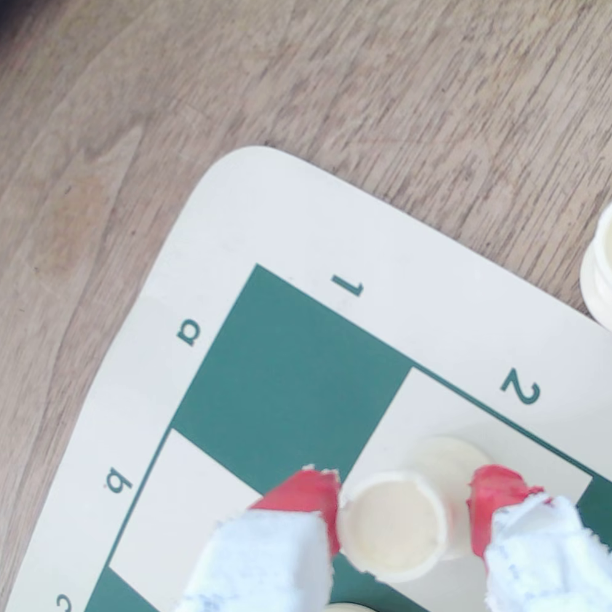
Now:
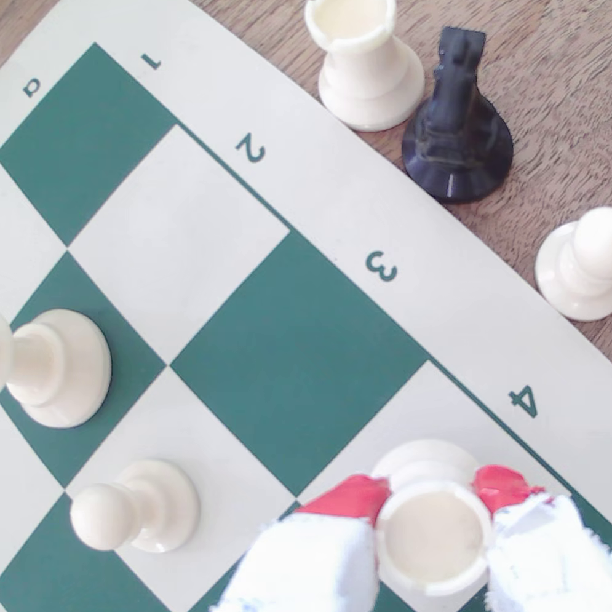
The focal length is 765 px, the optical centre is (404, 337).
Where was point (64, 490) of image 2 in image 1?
out of view
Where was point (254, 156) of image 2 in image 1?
[527, 396]
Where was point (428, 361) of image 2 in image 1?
out of view
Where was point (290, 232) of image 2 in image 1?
[592, 479]
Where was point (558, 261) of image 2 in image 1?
out of view
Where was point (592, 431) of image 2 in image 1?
out of view
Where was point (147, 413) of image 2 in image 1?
out of view
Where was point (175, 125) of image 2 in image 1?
[412, 368]
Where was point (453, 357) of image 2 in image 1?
out of view
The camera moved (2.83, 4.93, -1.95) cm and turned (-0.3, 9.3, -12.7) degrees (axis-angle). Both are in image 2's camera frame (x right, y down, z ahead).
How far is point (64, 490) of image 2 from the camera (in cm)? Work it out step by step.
Match in image 1: out of view, so can't triangulate
Depth ≈ 14.7 cm
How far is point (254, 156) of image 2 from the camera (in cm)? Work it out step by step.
Match in image 1: (527, 396)
Lens distortion: too large to triangulate
Depth ≈ 15.2 cm
